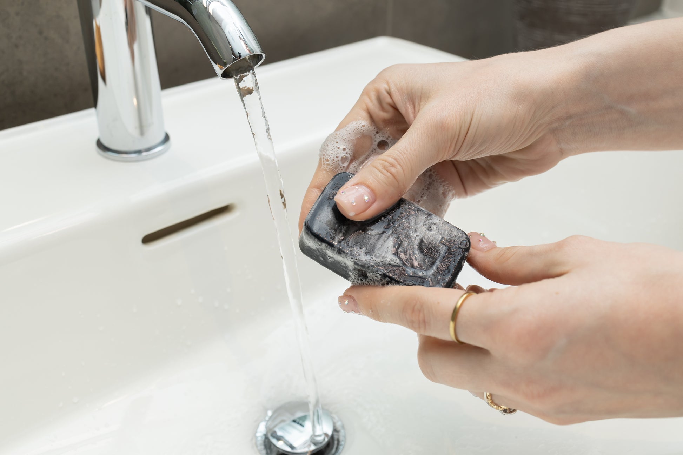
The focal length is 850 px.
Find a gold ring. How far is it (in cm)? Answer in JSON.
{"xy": [455, 315], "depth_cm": 31.3}
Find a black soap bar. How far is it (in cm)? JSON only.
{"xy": [384, 243], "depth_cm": 34.1}
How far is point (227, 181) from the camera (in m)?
0.42
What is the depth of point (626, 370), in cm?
30.1
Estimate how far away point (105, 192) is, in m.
0.40
